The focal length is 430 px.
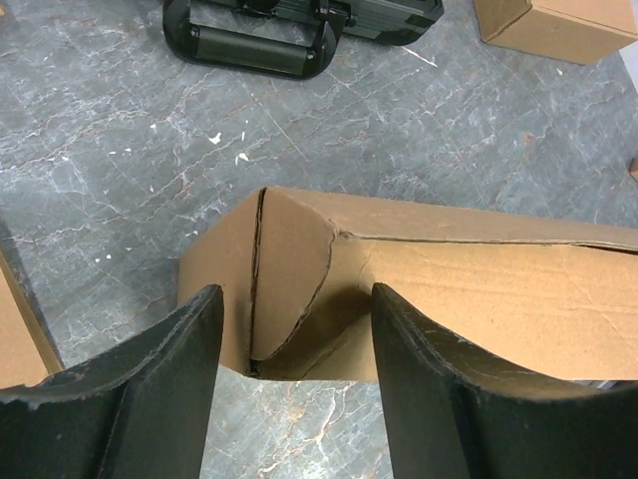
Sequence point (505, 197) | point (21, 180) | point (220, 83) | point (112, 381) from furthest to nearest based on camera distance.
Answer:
point (505, 197) > point (220, 83) > point (21, 180) > point (112, 381)

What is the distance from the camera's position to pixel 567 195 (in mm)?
502

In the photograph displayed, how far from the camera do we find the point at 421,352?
0.089 meters

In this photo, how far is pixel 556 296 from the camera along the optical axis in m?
0.184

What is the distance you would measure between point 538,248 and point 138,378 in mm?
168

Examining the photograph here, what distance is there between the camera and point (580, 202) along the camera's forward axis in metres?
0.512

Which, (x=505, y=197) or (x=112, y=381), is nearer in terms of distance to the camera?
(x=112, y=381)

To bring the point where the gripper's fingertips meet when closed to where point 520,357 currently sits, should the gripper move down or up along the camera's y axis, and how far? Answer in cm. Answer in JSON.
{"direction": "down", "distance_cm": 2.8}

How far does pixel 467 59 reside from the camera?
472 mm

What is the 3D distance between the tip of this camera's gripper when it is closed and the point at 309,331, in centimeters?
1.5

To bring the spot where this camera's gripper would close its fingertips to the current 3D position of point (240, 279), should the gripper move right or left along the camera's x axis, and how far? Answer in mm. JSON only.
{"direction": "left", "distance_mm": 22}

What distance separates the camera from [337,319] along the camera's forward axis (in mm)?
143

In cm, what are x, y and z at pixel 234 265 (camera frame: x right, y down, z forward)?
(-3.5, 1.1, 17.7)

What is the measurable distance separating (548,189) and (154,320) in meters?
0.435

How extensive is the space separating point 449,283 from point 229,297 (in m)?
0.086

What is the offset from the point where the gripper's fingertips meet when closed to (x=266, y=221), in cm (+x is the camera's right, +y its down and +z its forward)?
(-1.1, -2.6, 1.0)

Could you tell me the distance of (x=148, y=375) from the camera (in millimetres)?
75

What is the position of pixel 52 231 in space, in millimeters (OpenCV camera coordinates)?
(-173, -5, 270)

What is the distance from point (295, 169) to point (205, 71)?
0.104 meters

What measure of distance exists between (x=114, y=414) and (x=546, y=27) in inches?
21.79

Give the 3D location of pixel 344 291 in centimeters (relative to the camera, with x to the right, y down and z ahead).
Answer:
(0.8, 1.7, 14.1)

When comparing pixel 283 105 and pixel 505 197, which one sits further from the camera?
pixel 505 197

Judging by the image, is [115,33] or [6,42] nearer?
[6,42]

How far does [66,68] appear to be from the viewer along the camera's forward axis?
29.2 cm

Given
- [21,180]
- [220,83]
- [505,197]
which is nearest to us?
[21,180]

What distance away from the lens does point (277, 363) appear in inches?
5.63

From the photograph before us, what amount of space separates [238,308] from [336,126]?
0.836 feet
